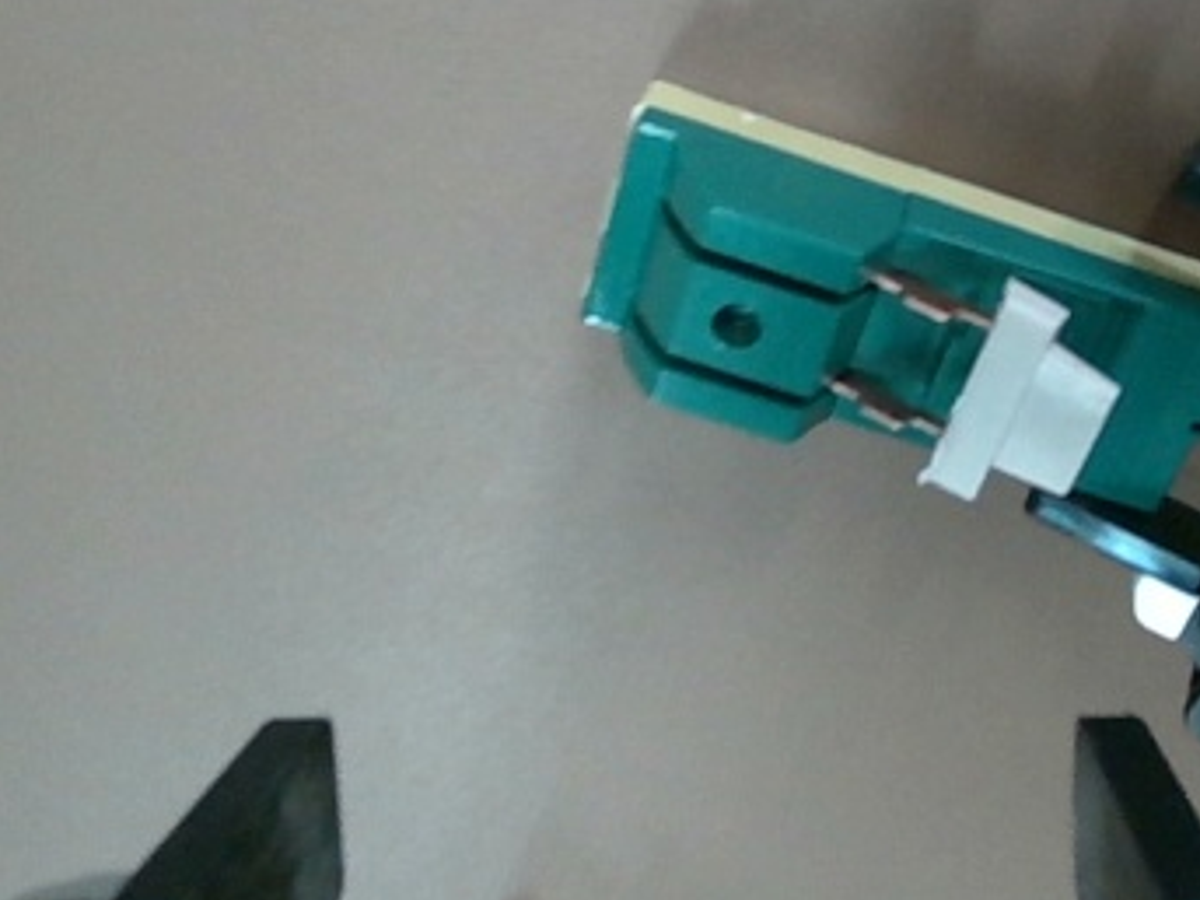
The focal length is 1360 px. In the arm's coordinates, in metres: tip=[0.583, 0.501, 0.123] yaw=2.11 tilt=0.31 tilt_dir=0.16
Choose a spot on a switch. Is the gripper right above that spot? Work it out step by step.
Switch: pixel (869, 323)
Spot straight below the gripper: (777, 434)
Error right in the picture: about 0.015 m
Error up in the picture: about 0.015 m
Picture right, in the arm's axes = (cos(yaw), sin(yaw)) = (cos(2.11), sin(2.11)) = (-0.513, 0.858)
Picture up, in the arm's axes = (-sin(yaw), cos(yaw)) = (-0.858, -0.513)
Move = error right * picture right + error up * picture up = 0.015 * (-0.513, 0.858) + 0.015 * (-0.858, -0.513) = (-0.021, 0.005) m
Target = tip + move = (0.583, 0.501) + (-0.021, 0.005) = (0.562, 0.506) m
Distance to move = sqrt((-0.021)^2 + 0.005^2) = 0.022 m
Lined up (within 0.02 m)? 0.022 >= 0.02, so no
